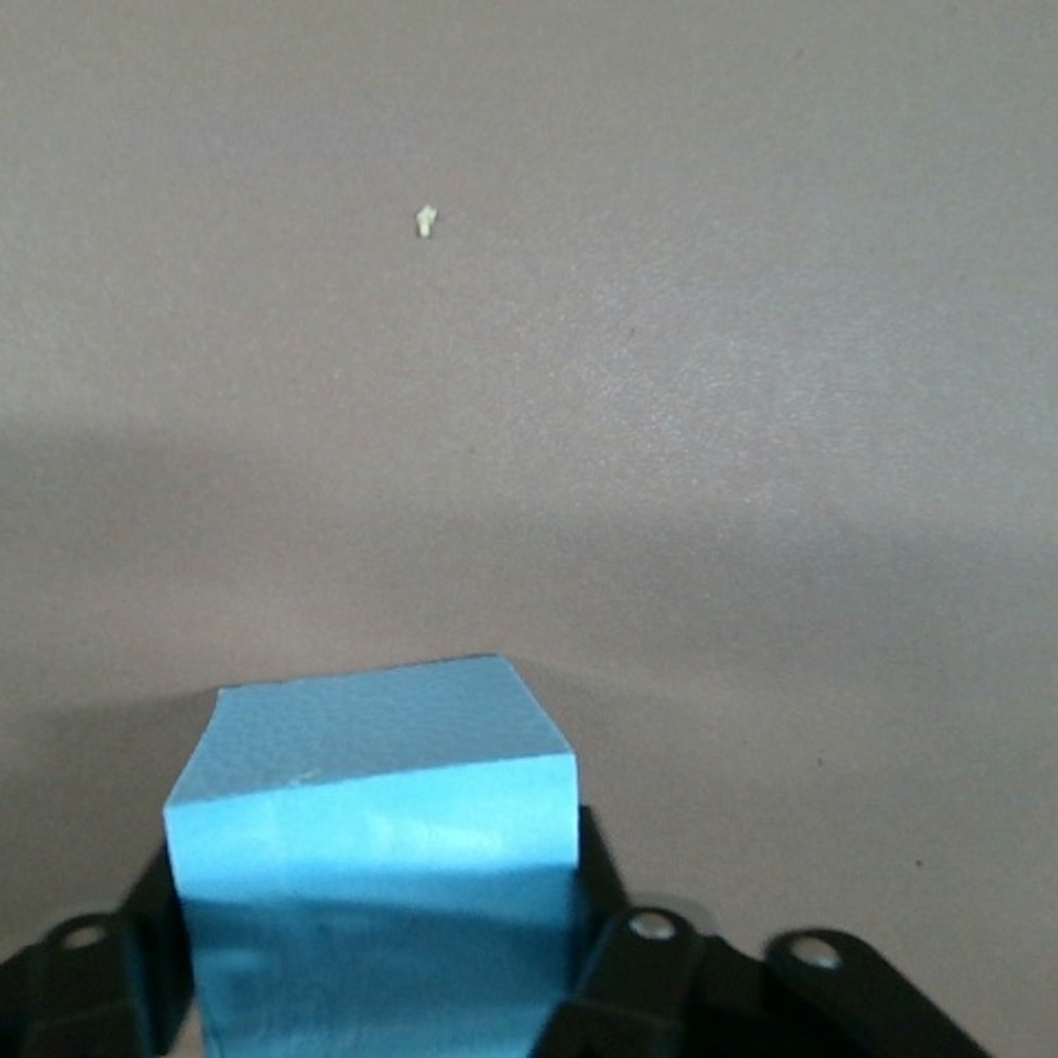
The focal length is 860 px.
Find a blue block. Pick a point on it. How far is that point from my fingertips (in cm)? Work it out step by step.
Where the fingertips would meet: at (390, 843), depth ≈ 16.4 cm
Blue block: at (375, 825), depth ≈ 12.1 cm
Ahead = object depth - fingertip depth = 12.1 - 16.4 = -4.3 cm
Right of the fingertips ≈ 0.1 cm
Down from the fingertips ≈ -1.8 cm
Straight-line distance = sqrt(ahead^2 + right^2 + down^2) = sqrt((-4.3)^2 + 0.1^2 + (-1.8)^2) = 4.7 cm
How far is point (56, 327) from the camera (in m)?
0.160
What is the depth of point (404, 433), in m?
0.172
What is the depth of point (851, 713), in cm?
19.6
